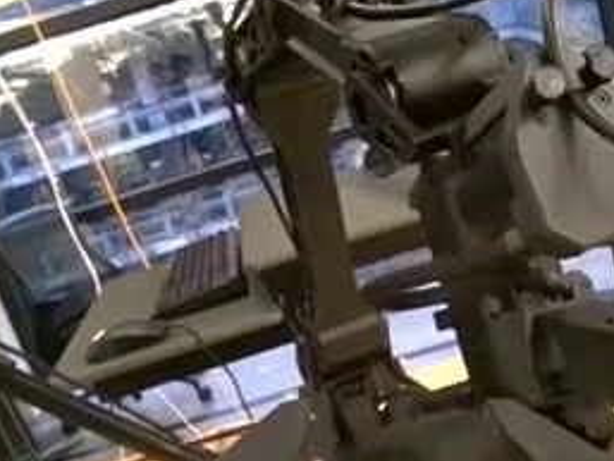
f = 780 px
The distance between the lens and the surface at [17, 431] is 76 cm.
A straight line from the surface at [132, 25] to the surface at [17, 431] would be 306 cm long.
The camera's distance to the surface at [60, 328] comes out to 363 cm.
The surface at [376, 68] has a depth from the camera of 42 cm.
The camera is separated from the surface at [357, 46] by 43 cm.
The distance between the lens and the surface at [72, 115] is 363 cm.
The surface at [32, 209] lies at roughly 371 cm from the camera.
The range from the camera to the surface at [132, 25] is 358 cm.
